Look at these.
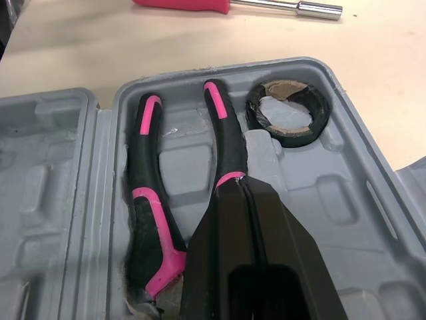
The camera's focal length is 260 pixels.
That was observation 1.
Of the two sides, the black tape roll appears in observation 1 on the right.
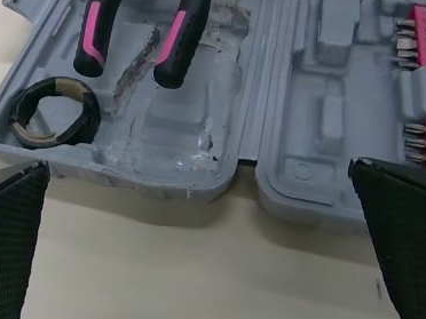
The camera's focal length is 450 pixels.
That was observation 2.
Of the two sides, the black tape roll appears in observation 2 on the left.
